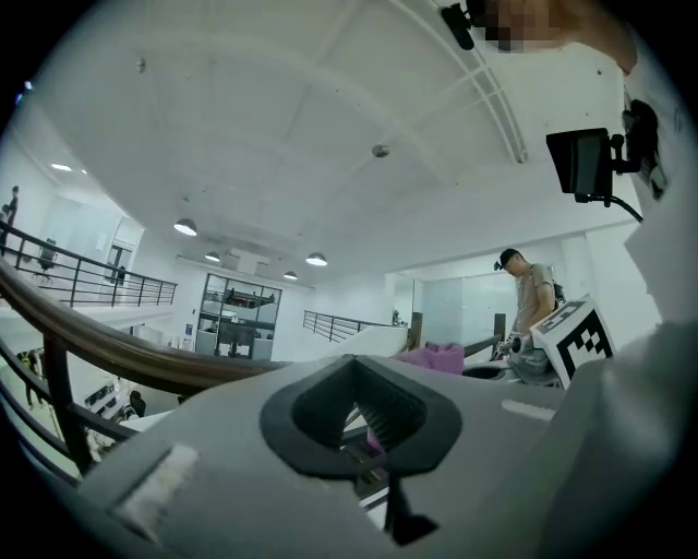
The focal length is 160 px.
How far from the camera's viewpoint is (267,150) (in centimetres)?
224.5

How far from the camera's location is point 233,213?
388.2 centimetres

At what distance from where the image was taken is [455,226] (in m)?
2.194

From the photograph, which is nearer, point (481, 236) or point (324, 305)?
point (481, 236)

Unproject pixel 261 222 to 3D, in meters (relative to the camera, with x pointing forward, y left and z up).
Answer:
(4.309, 2.587, 1.514)

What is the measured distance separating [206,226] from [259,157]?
386.3 centimetres

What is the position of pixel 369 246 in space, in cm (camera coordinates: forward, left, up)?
(392.0, -45.2, 68.3)

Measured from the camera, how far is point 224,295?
580.3 centimetres

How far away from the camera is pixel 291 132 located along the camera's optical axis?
1.978m

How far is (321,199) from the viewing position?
3395 millimetres

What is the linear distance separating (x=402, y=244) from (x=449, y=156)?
169.9 centimetres

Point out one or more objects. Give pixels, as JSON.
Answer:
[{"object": "cloth", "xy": [432, 355]}, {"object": "person", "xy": [534, 295]}, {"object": "handrail", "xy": [108, 344]}]

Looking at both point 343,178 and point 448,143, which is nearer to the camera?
point 448,143

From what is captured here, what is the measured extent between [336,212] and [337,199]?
0.432m

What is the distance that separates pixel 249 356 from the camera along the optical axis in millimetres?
5937

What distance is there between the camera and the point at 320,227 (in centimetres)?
441.4

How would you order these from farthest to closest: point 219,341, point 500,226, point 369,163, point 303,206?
point 219,341 → point 303,206 → point 369,163 → point 500,226

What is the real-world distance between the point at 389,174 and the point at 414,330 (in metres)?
2.727
